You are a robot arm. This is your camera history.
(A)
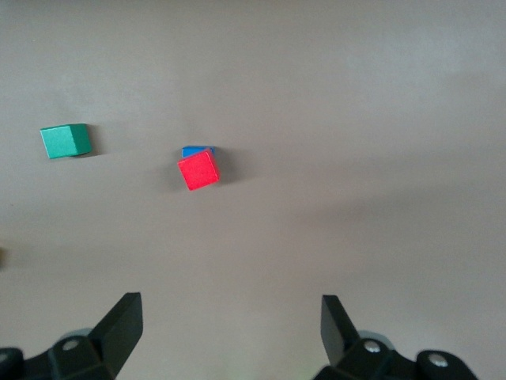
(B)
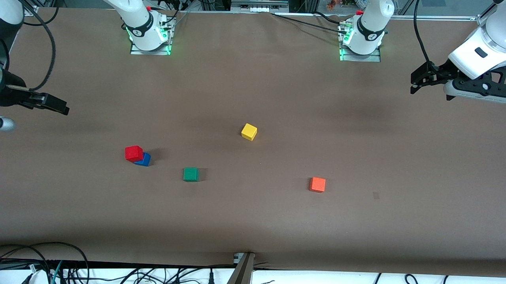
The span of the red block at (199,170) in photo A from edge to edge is 5 centimeters.
